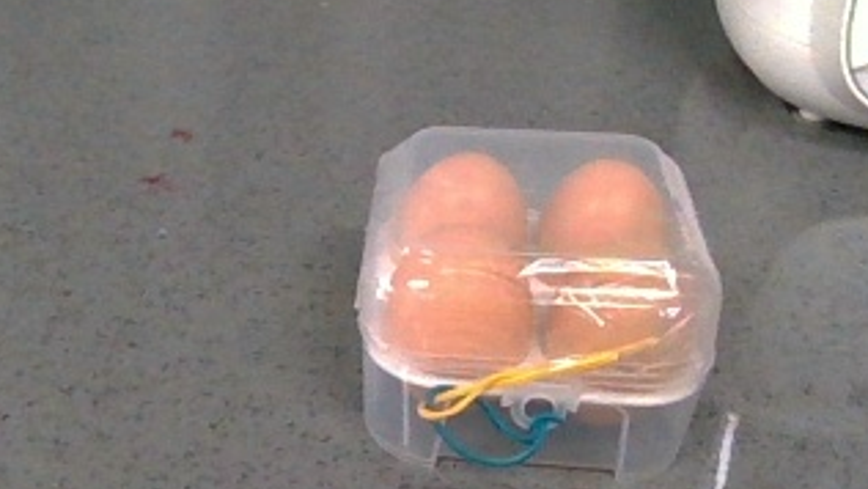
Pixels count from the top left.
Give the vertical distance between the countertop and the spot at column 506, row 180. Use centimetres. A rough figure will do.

6 cm

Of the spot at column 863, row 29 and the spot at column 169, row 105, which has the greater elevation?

The spot at column 863, row 29

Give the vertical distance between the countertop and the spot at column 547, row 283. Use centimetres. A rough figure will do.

6 cm

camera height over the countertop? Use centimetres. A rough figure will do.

21 cm

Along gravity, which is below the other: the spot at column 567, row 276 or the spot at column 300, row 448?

The spot at column 300, row 448

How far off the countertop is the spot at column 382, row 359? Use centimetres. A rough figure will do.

3 cm

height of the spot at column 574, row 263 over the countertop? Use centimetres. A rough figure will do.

6 cm

